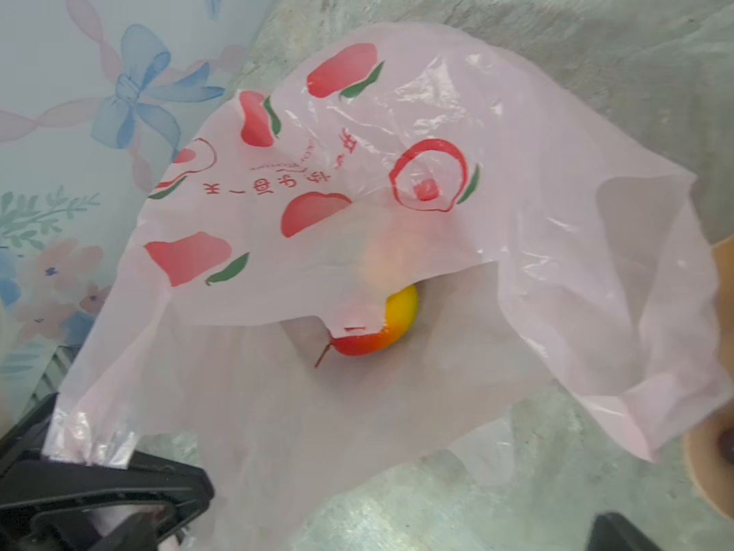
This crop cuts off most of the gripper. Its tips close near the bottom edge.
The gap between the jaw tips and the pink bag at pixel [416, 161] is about 262 mm.
